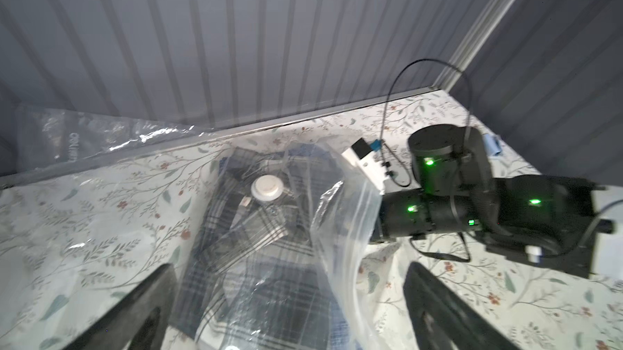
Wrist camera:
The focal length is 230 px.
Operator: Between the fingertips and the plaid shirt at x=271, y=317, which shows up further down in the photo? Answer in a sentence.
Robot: The plaid shirt at x=271, y=317 is further down in the photo.
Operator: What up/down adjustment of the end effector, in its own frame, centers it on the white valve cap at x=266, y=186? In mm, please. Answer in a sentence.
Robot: The up/down offset of the white valve cap at x=266, y=186 from the tool axis, in gripper coordinates, is 150 millimeters down.
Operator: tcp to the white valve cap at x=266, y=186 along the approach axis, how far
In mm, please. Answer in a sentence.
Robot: Depth-wise, along the approach, the white valve cap at x=266, y=186 lies in front of the fingers by 252 millimeters.
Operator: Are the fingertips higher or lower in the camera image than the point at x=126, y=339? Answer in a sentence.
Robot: In the camera image, the fingertips appear higher than the point at x=126, y=339.
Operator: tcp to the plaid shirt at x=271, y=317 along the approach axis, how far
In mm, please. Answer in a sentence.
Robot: Depth-wise, along the approach, the plaid shirt at x=271, y=317 lies in front of the fingers by 111 millimeters.
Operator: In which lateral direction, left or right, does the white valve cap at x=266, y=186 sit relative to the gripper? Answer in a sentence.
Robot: To line up with the white valve cap at x=266, y=186, the gripper must shift left.
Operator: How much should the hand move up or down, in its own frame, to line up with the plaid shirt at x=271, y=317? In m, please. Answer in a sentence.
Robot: The gripper's vertical error to the plaid shirt at x=271, y=317, expressed in its own frame, is 0.237 meters down.
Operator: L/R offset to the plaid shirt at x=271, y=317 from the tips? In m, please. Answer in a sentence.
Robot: The left/right gap between the gripper fingers and the plaid shirt at x=271, y=317 measures 0.022 meters to the left.
